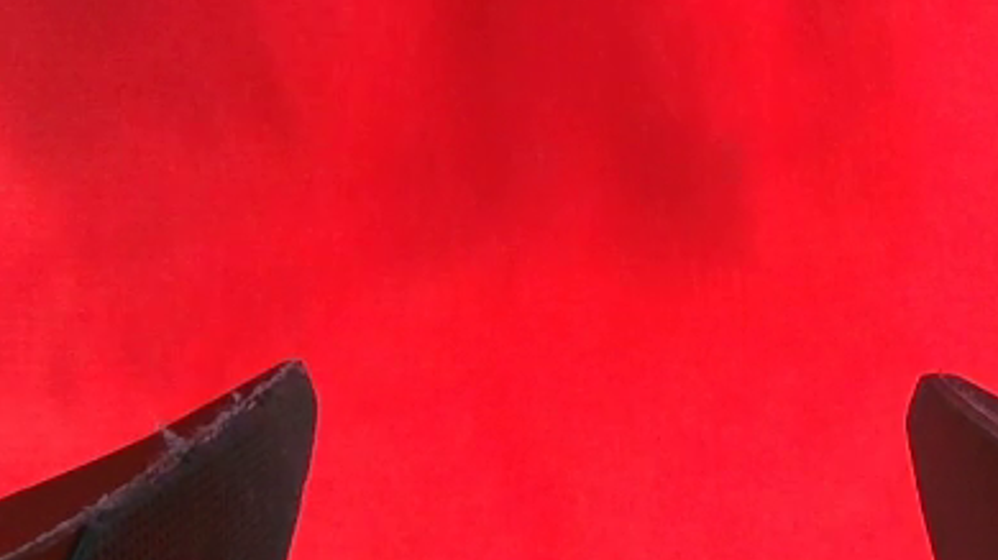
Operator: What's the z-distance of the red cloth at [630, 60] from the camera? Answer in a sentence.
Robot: I'd estimate 7.0 in.
